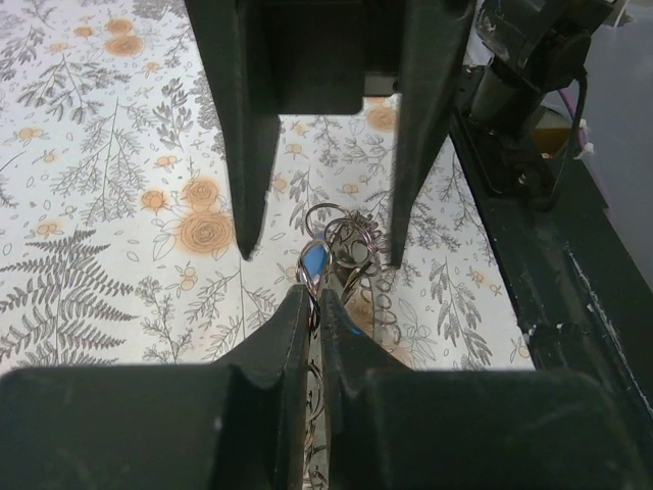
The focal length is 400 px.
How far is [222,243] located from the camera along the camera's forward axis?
0.31 m

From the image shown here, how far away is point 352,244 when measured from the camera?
0.18 meters

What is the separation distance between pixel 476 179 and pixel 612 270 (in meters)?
0.14

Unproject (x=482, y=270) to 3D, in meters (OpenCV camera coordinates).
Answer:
(0.132, 0.017, 0.321)

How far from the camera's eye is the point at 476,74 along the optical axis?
0.46 m

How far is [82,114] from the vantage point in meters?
0.38

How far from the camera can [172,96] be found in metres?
0.40

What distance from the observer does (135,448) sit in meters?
0.03

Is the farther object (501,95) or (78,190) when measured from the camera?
(501,95)

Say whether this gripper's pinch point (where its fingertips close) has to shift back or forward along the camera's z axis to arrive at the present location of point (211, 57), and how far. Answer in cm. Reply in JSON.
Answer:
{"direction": "back", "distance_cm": 2.5}

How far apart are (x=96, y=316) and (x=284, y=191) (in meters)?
0.17

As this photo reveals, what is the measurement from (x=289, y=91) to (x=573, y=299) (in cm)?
28.0

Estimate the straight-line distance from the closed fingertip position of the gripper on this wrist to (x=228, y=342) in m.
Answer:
0.14

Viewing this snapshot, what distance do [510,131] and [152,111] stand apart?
0.35 m

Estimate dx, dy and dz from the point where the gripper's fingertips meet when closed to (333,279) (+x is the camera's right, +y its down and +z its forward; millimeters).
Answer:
(8, -5, 27)

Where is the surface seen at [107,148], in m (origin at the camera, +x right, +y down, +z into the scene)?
(-0.190, -0.090, 0.358)

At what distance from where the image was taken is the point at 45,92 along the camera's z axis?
0.39m

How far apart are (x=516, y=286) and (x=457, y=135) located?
0.18 metres

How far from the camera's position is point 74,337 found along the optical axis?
263 millimetres

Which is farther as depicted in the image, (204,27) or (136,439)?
(204,27)

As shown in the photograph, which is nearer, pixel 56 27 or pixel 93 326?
pixel 93 326

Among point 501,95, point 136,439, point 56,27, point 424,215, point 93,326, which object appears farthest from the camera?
point 56,27

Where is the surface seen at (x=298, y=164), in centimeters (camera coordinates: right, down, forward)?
(-1.8, -7.7, 36.7)

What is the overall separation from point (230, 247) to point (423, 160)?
214mm

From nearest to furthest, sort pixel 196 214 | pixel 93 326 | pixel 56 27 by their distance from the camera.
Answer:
pixel 93 326 → pixel 196 214 → pixel 56 27

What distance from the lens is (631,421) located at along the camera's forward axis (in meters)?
0.27

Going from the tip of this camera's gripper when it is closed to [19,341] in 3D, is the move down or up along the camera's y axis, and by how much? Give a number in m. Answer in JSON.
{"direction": "down", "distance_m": 0.043}
